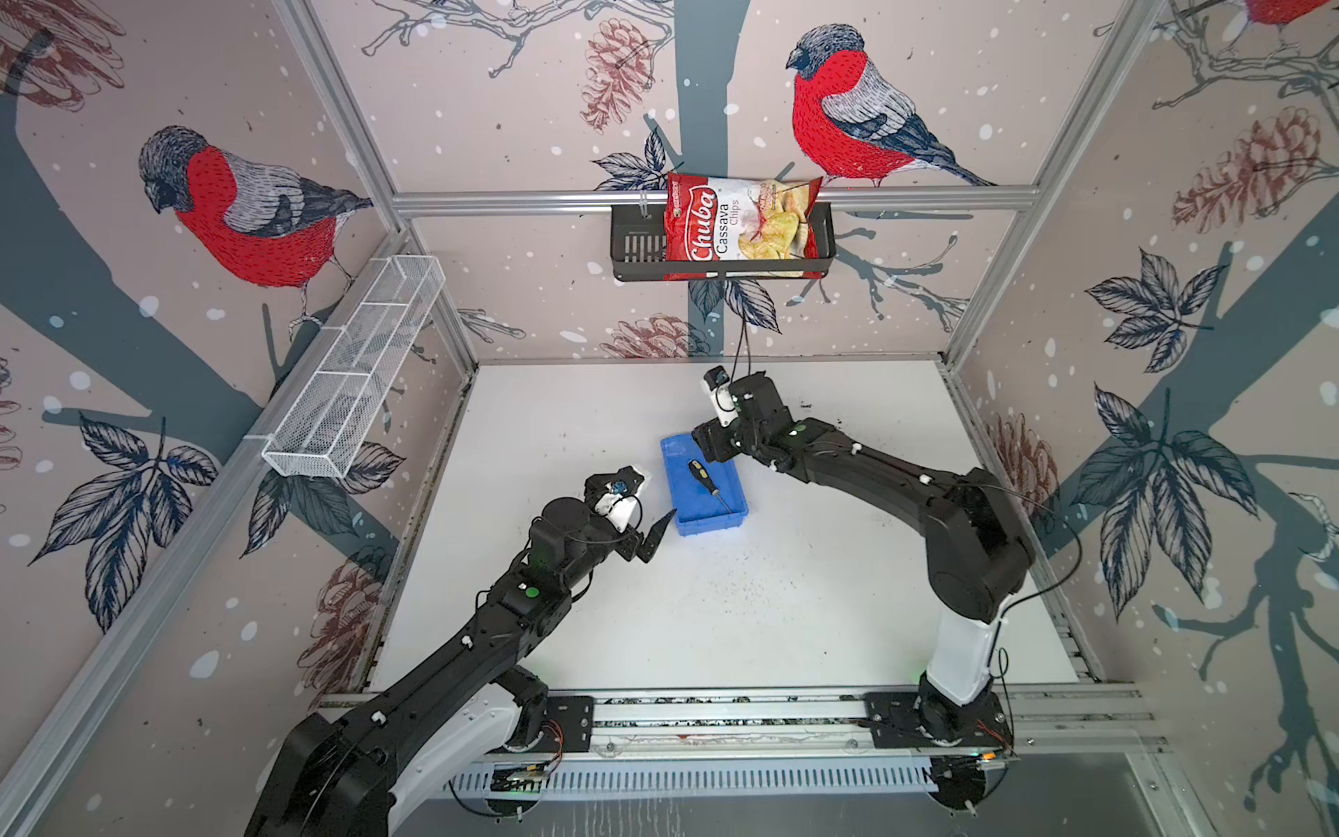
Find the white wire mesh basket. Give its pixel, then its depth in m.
(326, 425), 0.717 m
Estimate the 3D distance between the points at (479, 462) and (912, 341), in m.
1.034
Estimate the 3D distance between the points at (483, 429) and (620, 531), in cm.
57.1
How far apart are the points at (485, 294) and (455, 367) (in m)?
0.225
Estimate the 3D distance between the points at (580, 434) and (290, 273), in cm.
55.9
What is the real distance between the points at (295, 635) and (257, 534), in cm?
17.0
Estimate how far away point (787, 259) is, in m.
0.898
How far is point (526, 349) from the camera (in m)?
1.247
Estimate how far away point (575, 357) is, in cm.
127.0
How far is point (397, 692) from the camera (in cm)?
46.8
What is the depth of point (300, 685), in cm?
74.1
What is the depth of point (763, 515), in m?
0.978
